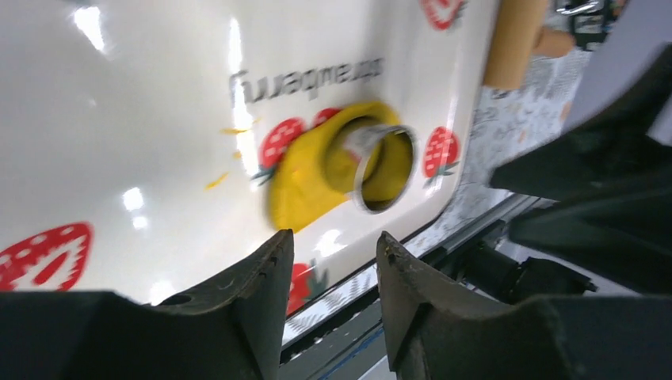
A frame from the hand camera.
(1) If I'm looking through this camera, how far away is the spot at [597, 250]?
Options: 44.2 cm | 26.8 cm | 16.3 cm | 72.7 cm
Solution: 16.3 cm
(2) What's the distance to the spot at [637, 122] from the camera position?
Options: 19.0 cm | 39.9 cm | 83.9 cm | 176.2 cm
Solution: 19.0 cm
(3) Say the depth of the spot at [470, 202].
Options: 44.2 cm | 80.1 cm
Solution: 44.2 cm
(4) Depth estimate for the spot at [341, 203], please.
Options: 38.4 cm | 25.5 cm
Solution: 25.5 cm
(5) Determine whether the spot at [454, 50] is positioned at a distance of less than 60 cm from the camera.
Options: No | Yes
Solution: Yes
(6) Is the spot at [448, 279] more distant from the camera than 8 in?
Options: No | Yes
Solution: No
